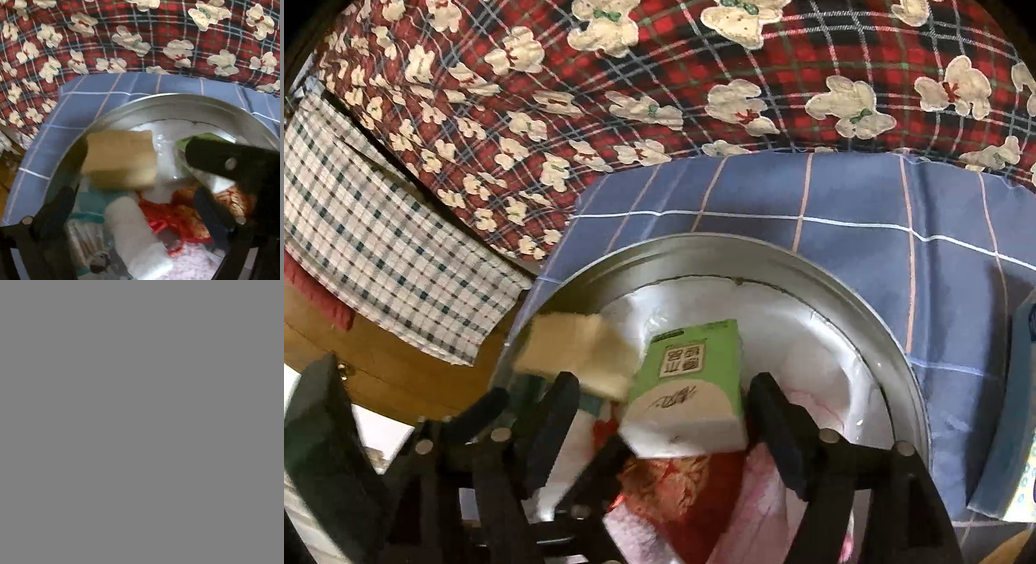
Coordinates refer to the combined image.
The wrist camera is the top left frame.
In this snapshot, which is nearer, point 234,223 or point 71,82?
point 234,223

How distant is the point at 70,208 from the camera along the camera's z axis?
91mm

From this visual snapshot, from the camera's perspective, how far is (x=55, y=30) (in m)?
0.238

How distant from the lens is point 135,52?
11.02 inches

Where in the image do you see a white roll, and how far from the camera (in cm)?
[138,232], 10.2 cm

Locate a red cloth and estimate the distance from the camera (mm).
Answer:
[177,214], 123 mm

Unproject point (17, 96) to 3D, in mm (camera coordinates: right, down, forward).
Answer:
(-426, -160, 386)

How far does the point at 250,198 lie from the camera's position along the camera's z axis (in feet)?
0.319

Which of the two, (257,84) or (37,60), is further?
(37,60)

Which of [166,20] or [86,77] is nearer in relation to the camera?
[166,20]

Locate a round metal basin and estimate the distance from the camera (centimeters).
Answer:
(162, 99), 17.5 centimeters

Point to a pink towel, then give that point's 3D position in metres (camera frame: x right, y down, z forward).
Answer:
(187, 269), at (0.042, 0.107, 0.088)

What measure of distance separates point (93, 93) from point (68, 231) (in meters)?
0.255

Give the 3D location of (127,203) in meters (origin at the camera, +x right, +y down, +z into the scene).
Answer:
(-0.011, 0.057, 0.130)

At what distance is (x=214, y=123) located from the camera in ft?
0.614

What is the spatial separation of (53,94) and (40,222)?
440mm

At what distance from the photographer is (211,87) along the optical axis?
10.97 inches

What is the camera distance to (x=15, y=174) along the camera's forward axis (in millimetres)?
705

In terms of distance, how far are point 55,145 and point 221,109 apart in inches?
9.58

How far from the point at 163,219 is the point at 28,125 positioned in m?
0.610

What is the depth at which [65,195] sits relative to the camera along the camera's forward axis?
8.8cm

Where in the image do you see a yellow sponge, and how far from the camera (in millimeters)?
[118,160], 123 millimeters
